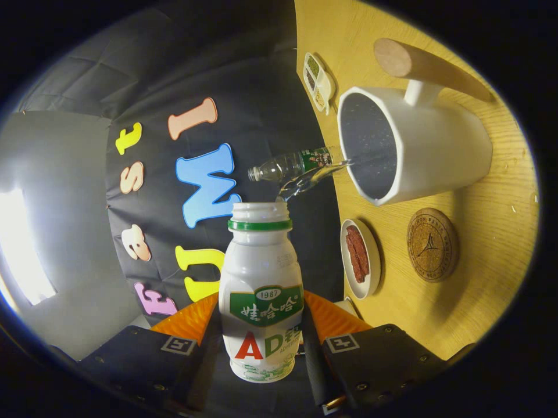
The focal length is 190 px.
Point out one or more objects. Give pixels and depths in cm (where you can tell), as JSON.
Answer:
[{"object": "small white bottle", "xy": [261, 272], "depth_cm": 9.8}, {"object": "small divided white tray", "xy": [318, 81], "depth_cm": 34.2}, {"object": "round cork coaster", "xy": [432, 244]}, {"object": "wooden table", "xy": [492, 290]}, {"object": "clear plastic water bottle", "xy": [290, 165]}, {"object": "small white dish", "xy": [360, 258], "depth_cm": 33.1}]

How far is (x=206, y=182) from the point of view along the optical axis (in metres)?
0.768

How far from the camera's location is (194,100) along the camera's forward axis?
0.733 metres

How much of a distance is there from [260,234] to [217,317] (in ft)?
0.228

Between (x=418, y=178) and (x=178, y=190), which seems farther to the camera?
(x=178, y=190)

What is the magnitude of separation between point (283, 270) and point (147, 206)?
97.3cm

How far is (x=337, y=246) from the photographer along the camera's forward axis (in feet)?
2.324

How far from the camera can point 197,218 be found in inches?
30.67

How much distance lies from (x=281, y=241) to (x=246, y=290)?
38 millimetres

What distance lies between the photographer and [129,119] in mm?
755

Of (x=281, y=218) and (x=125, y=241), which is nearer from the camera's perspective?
(x=281, y=218)

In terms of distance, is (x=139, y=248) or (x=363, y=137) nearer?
(x=363, y=137)

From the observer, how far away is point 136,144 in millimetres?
794

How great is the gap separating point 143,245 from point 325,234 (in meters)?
0.924

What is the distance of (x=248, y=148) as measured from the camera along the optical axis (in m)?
0.739

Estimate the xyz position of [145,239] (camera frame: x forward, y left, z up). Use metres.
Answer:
(0.821, 0.704, -0.180)

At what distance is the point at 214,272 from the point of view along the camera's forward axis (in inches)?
30.70

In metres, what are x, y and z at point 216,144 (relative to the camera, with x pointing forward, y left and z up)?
(0.752, 0.265, 0.322)
